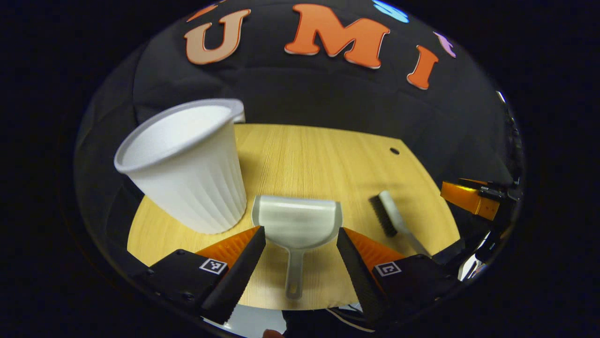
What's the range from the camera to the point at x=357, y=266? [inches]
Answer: 2.8in.
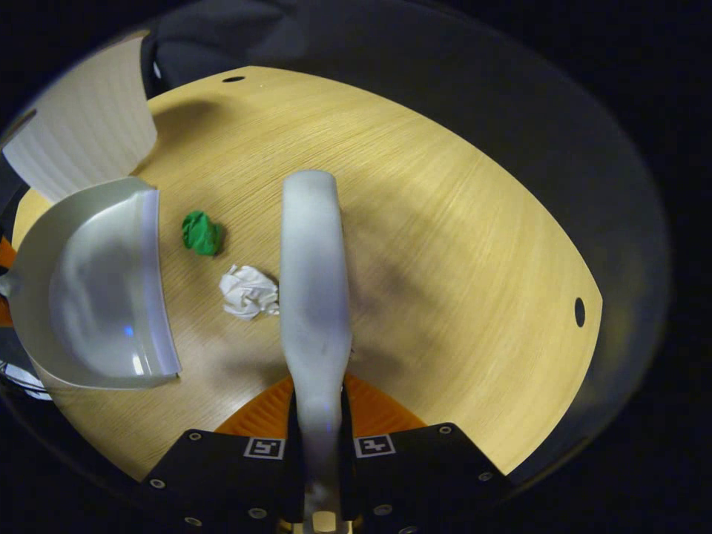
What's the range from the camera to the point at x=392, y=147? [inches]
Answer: 9.2in.
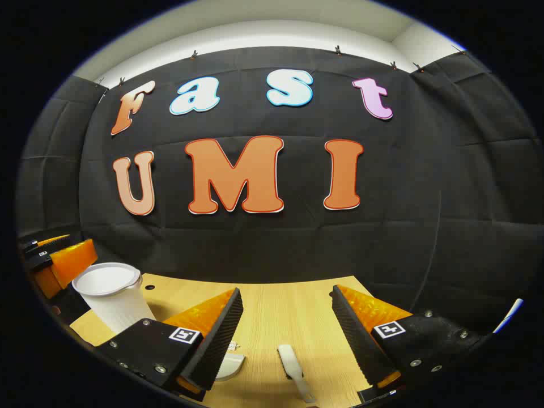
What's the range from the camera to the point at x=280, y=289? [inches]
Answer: 26.1in.
